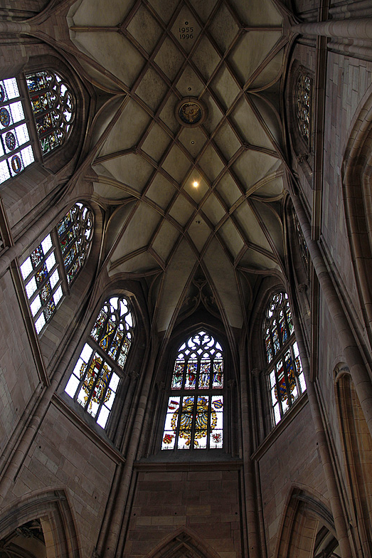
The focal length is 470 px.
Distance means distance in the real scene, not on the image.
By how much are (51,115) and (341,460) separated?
1067 centimetres

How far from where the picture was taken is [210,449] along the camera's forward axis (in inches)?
509

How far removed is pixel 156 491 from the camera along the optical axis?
1166 centimetres

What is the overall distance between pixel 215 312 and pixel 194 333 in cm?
112

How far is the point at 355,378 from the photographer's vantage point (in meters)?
6.43

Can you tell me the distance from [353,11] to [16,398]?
9.04 meters

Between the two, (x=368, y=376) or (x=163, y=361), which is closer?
(x=368, y=376)

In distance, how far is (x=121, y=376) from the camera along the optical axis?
14.5 m

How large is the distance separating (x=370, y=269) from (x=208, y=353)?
33.1 ft

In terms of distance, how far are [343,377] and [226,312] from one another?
27.6 feet

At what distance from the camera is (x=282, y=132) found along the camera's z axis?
13.0 metres

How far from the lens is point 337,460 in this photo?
27.8ft

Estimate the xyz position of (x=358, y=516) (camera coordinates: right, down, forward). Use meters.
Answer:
(2.67, 3.68, 7.37)

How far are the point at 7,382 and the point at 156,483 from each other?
4.88 metres

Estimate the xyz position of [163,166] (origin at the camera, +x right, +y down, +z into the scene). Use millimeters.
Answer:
(-770, -3792, 16037)

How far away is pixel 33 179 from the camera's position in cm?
1126

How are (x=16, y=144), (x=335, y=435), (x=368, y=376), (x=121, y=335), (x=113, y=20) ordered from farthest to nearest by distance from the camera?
(x=121, y=335)
(x=113, y=20)
(x=16, y=144)
(x=335, y=435)
(x=368, y=376)

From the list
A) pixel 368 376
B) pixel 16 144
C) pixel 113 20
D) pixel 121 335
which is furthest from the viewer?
pixel 121 335

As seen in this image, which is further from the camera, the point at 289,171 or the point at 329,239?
the point at 289,171

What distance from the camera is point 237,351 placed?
1545cm

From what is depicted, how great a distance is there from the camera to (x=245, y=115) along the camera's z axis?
47.0ft

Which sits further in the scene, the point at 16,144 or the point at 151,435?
the point at 151,435

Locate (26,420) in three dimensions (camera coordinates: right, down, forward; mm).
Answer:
(-3345, 2979, 9967)
